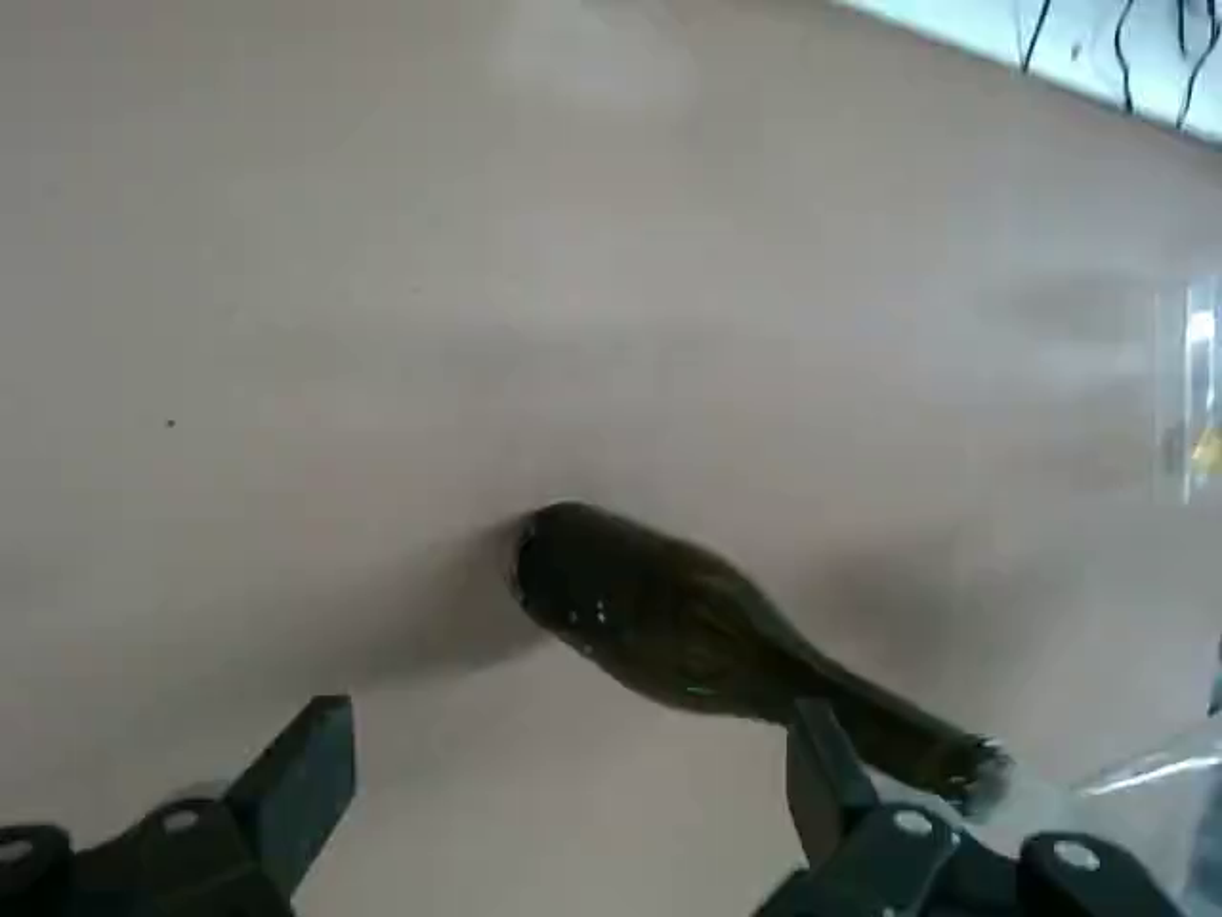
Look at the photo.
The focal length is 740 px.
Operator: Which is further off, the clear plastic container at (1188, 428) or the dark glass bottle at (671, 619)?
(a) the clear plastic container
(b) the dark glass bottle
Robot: a
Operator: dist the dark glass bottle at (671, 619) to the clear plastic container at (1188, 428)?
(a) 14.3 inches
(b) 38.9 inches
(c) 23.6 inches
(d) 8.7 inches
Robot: b
